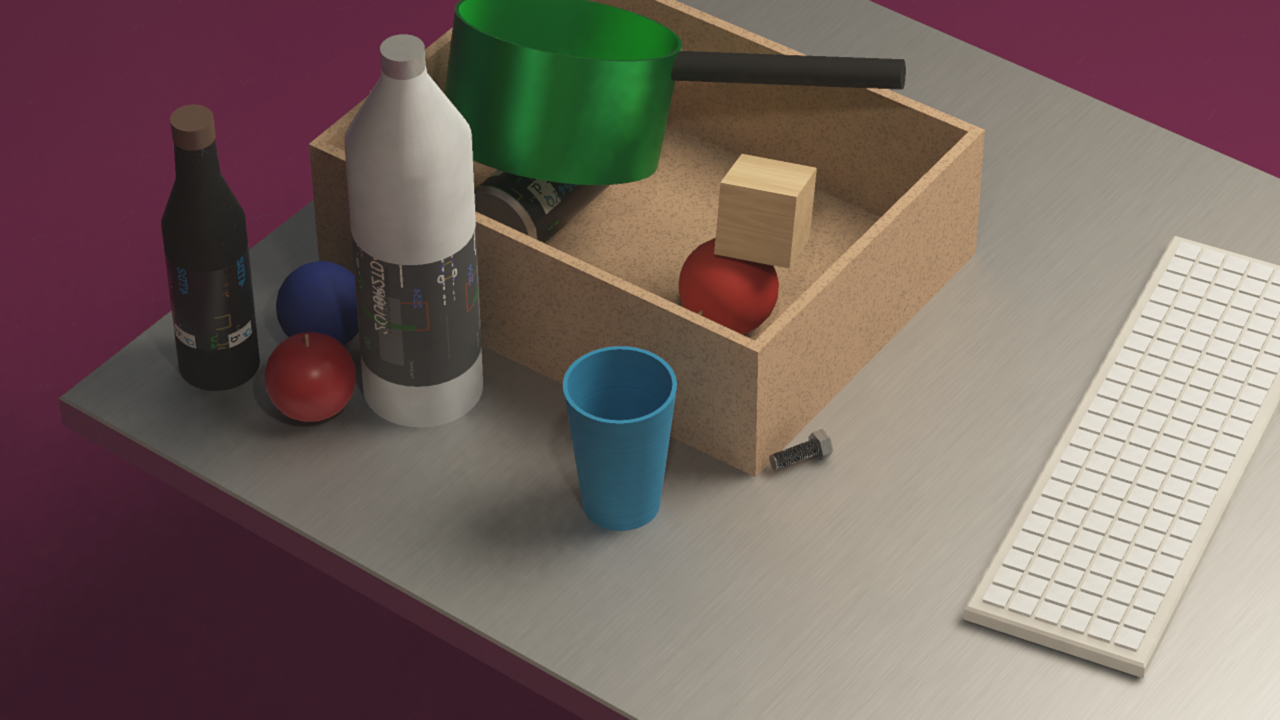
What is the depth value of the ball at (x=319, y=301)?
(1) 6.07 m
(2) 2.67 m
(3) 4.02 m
(2)
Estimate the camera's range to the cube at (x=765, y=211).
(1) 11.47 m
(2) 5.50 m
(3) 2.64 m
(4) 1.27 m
(3)
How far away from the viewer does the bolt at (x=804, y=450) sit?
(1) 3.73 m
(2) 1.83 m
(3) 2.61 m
(3)
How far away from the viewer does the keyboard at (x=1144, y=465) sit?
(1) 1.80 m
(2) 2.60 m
(2)
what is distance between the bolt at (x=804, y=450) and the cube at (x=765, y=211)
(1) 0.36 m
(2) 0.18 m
(2)
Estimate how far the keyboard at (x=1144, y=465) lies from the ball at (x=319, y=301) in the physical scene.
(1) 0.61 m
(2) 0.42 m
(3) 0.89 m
(1)
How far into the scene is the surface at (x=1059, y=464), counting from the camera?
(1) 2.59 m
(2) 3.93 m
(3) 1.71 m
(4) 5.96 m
(1)
